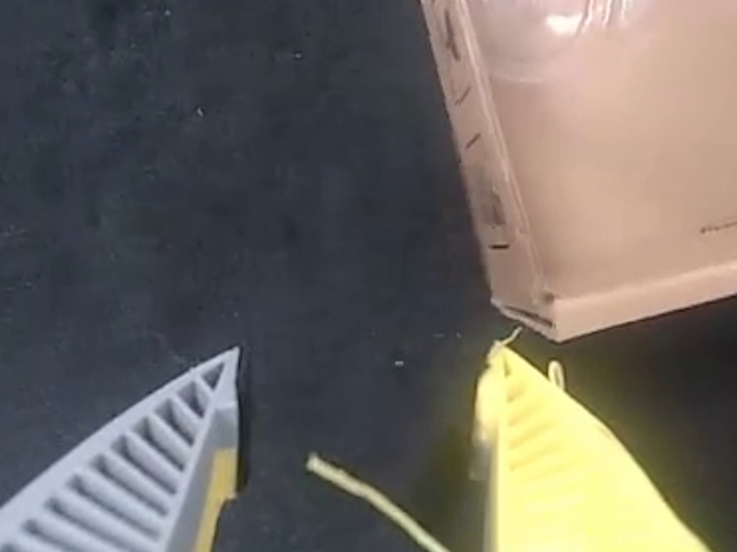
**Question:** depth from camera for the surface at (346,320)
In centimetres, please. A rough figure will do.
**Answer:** 21

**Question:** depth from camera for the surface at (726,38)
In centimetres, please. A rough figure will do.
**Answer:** 21

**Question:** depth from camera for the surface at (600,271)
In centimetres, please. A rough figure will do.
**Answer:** 19

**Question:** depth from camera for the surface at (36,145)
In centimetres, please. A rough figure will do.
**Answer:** 21

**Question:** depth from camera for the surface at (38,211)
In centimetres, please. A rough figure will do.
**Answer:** 21

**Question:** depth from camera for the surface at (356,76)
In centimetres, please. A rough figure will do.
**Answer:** 21

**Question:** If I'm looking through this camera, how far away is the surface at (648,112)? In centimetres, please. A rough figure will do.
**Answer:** 21

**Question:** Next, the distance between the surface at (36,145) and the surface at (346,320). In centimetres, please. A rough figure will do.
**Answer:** 8

